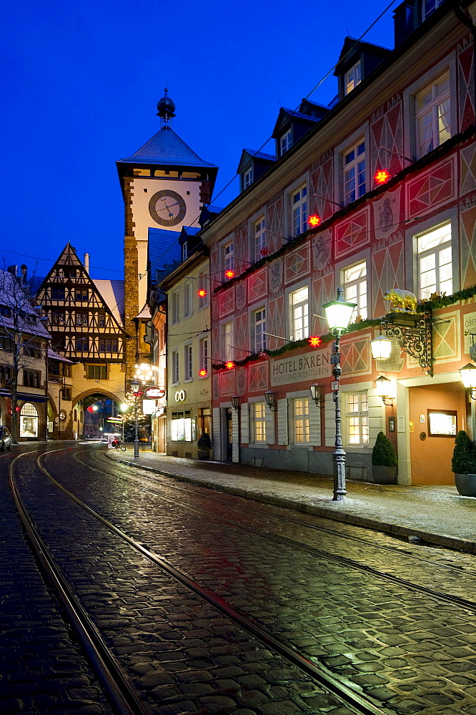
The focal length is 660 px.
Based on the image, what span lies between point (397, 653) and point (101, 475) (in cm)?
1811

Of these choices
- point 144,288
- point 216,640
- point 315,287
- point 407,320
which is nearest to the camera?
point 216,640

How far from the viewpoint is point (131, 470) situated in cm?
2441

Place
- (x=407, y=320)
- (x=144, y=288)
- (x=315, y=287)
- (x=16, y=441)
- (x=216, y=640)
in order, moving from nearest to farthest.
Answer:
(x=216, y=640)
(x=407, y=320)
(x=315, y=287)
(x=16, y=441)
(x=144, y=288)

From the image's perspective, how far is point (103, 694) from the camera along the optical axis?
3.89 meters

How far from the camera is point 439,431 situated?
56.2 feet

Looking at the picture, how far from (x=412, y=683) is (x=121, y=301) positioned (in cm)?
7775

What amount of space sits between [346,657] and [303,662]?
357mm

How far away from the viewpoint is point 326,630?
5.10m

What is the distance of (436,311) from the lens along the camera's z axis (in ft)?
50.1

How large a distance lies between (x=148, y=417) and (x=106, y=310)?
27325mm

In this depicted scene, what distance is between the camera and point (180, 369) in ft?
117

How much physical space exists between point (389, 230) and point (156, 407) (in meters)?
26.3

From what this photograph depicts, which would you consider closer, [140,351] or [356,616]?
[356,616]

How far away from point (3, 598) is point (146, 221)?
61329mm

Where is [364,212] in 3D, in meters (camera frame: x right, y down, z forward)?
(3.51, -4.03, 18.34)

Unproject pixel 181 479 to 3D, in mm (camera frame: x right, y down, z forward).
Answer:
(-1679, 3647, 19703)

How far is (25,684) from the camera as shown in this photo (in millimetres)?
3979

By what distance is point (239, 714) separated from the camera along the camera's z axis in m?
3.60

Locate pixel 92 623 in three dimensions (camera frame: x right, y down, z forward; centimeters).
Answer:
(-115, 210, 522)

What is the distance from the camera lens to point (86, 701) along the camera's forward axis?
3777 millimetres

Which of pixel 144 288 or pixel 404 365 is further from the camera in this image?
pixel 144 288

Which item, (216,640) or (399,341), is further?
(399,341)
